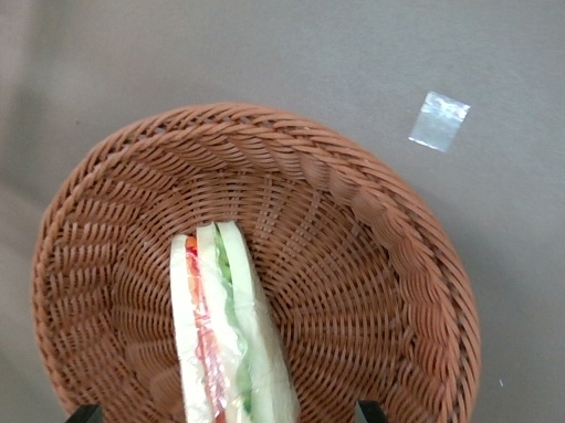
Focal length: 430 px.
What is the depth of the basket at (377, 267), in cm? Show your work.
True size ≈ 28.5 cm
Opposite edges: (33, 306), (474, 306)
Size in pixels = 474 - 33 = 441 px
Depth = focal length * true size / size in pixels = 430 * 28.5 / 441 = 27.8 cm
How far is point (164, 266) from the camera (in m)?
0.312
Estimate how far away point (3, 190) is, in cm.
35.8
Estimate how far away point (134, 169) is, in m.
0.274
